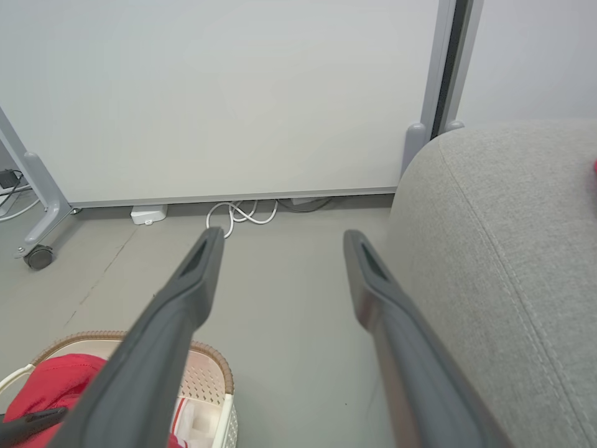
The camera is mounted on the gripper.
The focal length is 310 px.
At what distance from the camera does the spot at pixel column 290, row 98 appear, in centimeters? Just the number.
63.6
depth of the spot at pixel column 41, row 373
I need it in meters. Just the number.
0.238
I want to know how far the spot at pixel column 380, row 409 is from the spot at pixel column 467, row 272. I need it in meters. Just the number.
0.319
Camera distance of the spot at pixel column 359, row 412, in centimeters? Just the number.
45.9
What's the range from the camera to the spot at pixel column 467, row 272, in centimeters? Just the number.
25.3
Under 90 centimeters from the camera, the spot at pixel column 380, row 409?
Yes.
